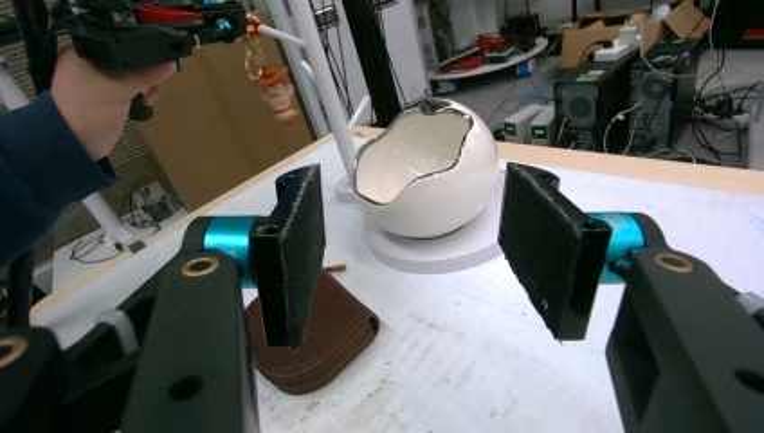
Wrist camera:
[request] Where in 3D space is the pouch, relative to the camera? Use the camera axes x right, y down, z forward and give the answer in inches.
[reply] (-1.1, 3.1, 11.2)
